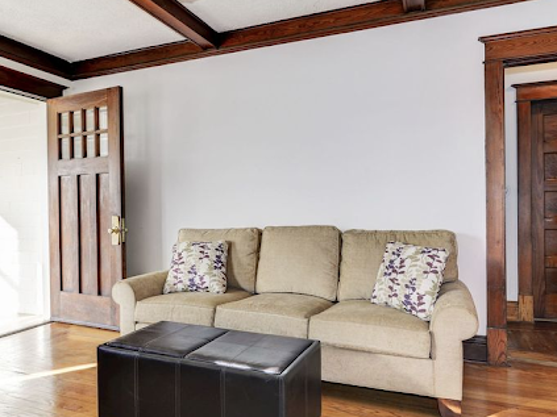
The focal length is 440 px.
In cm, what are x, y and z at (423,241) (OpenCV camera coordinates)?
(93, 21, 285)

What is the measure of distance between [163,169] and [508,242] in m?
3.17

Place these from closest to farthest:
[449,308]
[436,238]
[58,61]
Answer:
[449,308] → [436,238] → [58,61]

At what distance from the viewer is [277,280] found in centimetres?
309

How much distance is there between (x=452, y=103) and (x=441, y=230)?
88 cm

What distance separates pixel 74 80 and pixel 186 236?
6.95ft

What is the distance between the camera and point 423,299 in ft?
7.87

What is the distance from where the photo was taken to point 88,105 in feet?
12.5

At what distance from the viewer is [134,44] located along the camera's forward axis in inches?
151

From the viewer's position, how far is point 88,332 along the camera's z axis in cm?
373

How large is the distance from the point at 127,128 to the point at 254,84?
1.36 meters

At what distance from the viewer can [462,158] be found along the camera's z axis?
2994 millimetres

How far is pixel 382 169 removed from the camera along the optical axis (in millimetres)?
3200

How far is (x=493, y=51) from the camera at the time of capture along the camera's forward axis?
9.59 feet

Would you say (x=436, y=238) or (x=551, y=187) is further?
(x=551, y=187)

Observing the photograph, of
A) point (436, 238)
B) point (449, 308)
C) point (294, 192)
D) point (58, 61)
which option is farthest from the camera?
point (58, 61)

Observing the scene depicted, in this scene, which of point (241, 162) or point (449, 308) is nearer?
point (449, 308)

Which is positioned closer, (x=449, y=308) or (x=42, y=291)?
(x=449, y=308)

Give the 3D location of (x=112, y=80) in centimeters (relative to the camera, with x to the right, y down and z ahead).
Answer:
(-158, -122, 418)

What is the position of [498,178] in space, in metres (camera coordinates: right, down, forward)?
(1.43, -0.20, 2.89)

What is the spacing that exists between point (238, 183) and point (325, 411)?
1952 mm

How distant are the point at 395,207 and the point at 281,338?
58.7 inches

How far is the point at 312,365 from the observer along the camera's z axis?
6.48ft
